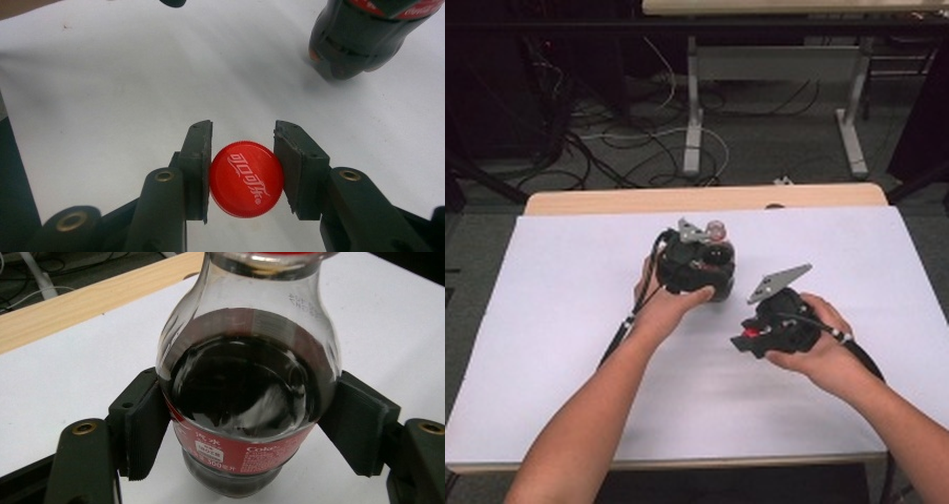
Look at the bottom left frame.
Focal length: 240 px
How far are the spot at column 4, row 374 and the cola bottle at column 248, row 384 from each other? Just about 0.251 m.
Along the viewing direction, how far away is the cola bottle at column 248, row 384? About 0.073 m.
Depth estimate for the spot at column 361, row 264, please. 0.360 m from the camera.
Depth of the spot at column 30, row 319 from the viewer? The depth is 0.287 m.
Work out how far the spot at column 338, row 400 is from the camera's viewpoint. The depth is 0.093 m.
